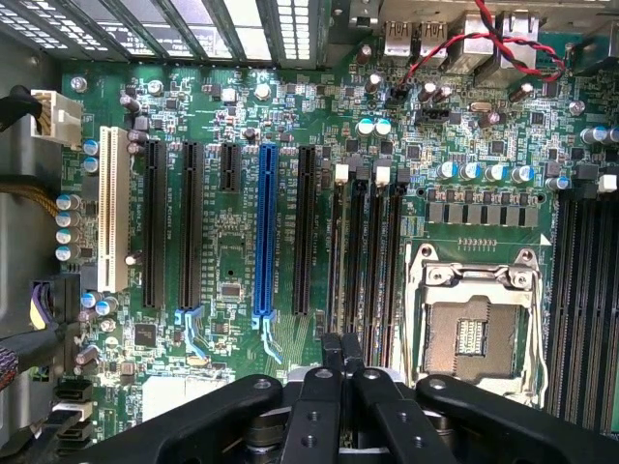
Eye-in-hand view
(1) Quick one: depth of the surface at (x=210, y=406)?
Solution: ~9.1 cm
(2) Estimate the distance between the camera and the surface at (x=433, y=240).
Solution: ~20.9 cm
(3) distance camera the surface at (x=525, y=156)
Solution: ~20.6 cm
(4) What's nearer the camera in this picture, the surface at (x=560, y=446) or the surface at (x=91, y=299)?
Solution: The surface at (x=560, y=446)
